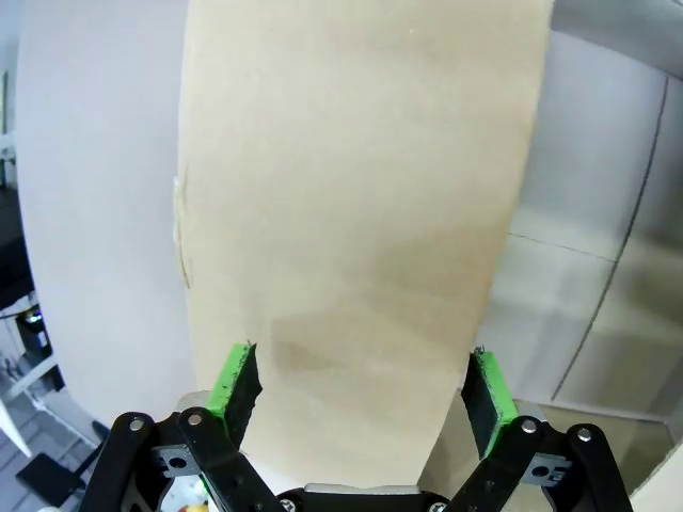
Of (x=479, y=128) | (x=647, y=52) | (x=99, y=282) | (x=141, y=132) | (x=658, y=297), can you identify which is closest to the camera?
(x=479, y=128)

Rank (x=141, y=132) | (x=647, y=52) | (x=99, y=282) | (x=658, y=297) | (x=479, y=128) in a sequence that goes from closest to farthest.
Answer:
1. (x=479, y=128)
2. (x=647, y=52)
3. (x=658, y=297)
4. (x=141, y=132)
5. (x=99, y=282)

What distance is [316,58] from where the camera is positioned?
110mm

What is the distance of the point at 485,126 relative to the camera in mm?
102

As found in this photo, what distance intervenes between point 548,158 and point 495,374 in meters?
0.127

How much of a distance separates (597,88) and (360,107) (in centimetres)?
14.5

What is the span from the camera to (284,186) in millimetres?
130

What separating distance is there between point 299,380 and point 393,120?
0.109 metres

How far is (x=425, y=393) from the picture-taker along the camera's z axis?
0.141 m

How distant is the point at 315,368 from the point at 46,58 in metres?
0.371

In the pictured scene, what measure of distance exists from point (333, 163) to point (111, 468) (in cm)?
10.9

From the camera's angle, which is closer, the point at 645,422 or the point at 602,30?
the point at 602,30

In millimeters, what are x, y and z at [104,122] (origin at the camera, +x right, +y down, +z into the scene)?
(-194, -114, 262)

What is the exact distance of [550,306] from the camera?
8.50 inches

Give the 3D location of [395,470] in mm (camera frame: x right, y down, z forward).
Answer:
(25, 97, 161)

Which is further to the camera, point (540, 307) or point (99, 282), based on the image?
point (99, 282)

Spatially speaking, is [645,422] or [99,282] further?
[99,282]

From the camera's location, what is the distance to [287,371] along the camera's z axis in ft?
0.520

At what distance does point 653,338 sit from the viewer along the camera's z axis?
0.202m

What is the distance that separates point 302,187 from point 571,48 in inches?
6.31

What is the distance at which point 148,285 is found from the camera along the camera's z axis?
0.315 metres

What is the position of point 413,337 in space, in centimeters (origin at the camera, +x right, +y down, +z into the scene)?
(2.5, 2.7, 13.4)

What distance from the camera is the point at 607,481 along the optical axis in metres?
0.069
